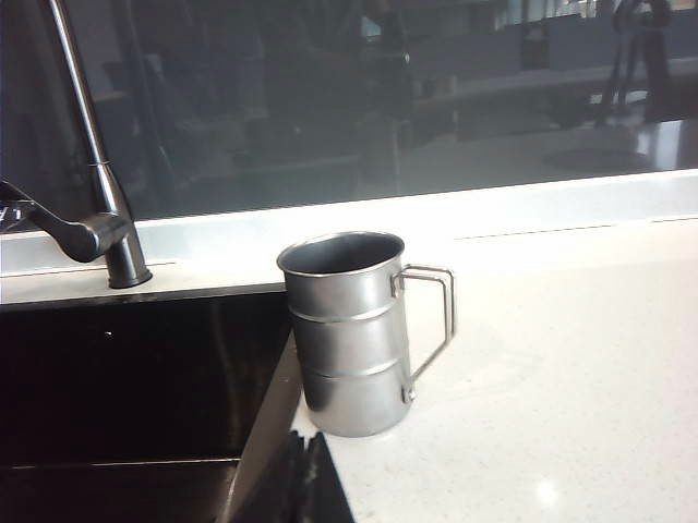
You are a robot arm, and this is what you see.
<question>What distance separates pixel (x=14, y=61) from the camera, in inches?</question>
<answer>It's 23.1 inches away.</answer>
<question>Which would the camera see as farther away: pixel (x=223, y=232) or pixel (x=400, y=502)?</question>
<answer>I think pixel (x=223, y=232).</answer>
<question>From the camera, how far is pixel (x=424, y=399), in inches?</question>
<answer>The camera is 12.7 inches from pixel (x=424, y=399).</answer>
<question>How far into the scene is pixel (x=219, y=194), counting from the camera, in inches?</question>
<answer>Approximately 24.9 inches.</answer>
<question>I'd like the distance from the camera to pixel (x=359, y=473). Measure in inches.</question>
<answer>Approximately 10.6 inches.</answer>
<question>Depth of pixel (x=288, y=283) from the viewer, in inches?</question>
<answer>10.7 inches, roughly.</answer>
